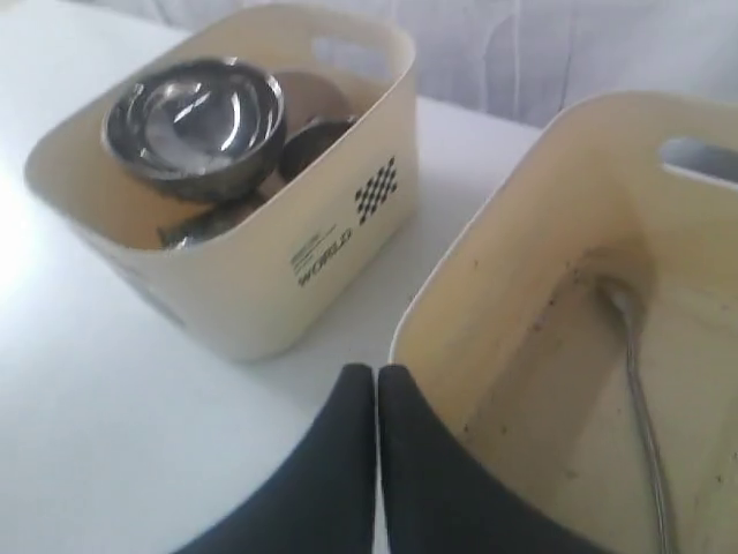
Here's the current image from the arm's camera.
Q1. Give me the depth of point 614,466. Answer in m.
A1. About 0.329 m from the camera.

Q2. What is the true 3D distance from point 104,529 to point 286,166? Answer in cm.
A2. It's about 25.8 cm.

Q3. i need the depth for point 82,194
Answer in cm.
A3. 35.6 cm from the camera.

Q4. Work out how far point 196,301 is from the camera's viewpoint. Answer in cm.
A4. It's about 32.0 cm away.

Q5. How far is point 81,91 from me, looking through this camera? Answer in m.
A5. Estimated at 0.639 m.

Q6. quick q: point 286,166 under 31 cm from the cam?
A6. No.

